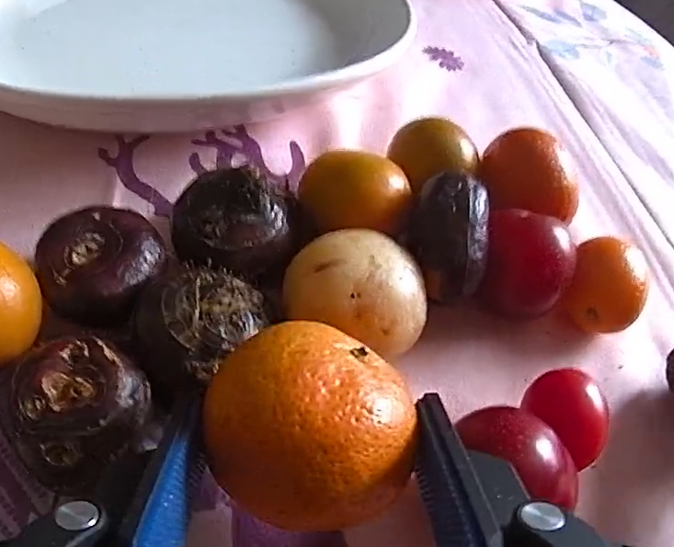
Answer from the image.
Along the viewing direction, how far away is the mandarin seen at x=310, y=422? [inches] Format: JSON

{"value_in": 4.0}

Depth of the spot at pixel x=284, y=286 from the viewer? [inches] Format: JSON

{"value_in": 6.5}

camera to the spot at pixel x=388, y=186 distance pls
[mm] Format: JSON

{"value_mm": 183}

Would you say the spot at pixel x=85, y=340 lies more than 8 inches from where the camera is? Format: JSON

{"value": false}

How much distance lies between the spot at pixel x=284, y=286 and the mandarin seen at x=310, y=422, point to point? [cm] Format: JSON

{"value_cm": 6.8}

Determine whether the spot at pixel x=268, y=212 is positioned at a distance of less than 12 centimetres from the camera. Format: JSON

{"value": false}

